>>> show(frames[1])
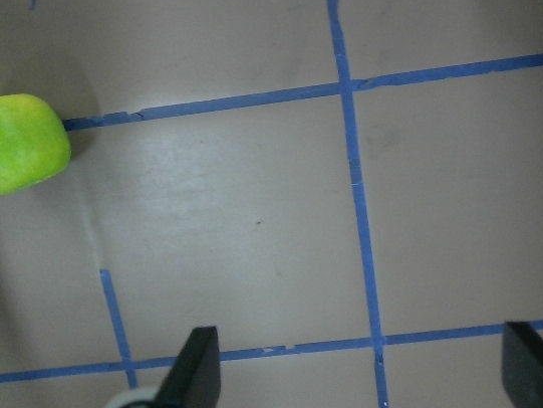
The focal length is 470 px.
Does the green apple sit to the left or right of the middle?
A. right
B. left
B
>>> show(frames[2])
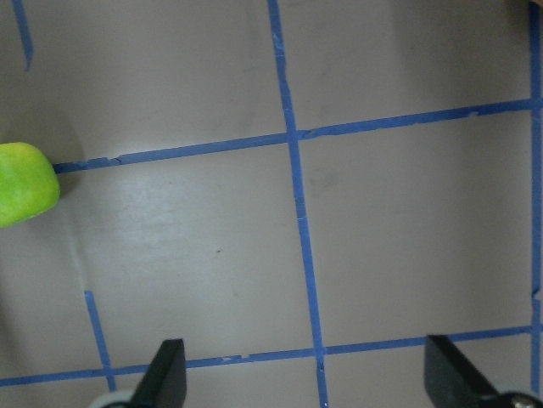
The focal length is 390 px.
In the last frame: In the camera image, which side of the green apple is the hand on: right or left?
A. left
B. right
B
